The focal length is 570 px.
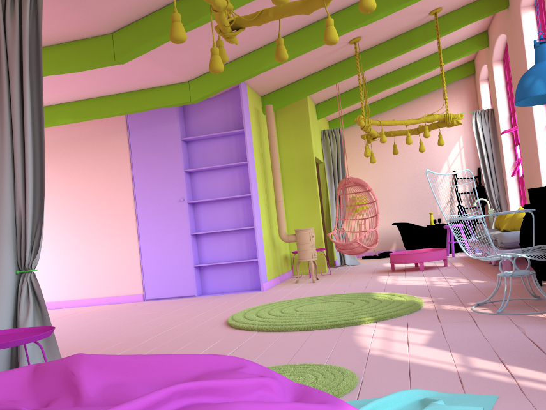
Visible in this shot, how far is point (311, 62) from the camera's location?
28.3 ft

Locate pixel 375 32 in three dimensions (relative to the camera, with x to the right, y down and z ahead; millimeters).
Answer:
(1516, -2548, 8374)

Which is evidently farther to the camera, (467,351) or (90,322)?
(90,322)

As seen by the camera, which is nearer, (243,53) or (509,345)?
(509,345)

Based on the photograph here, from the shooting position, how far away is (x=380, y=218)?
13.1m

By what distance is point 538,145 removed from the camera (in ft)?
25.8

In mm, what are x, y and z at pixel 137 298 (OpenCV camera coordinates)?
(-2027, 1401, 8469)

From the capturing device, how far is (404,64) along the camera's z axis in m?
10.8

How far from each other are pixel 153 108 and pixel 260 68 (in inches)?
62.2

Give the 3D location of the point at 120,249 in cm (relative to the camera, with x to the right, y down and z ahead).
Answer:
(-231, 67, 857)

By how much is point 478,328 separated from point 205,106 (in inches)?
224

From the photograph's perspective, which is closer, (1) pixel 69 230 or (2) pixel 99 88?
(2) pixel 99 88

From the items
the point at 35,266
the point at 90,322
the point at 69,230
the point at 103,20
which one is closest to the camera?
the point at 35,266

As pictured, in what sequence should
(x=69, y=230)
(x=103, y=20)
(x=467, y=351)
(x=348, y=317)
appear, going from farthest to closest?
(x=69, y=230)
(x=103, y=20)
(x=348, y=317)
(x=467, y=351)

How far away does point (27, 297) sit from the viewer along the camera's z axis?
12.1 ft

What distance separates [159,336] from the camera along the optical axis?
5.17 metres

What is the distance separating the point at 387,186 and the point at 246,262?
18.8ft

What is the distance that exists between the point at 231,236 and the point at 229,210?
1.28ft

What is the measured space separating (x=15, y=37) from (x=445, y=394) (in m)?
3.42

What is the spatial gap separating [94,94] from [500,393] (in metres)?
6.60

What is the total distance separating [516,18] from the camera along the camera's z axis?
26.8 feet

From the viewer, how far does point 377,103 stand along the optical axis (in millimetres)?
12970

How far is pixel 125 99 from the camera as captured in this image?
25.3ft
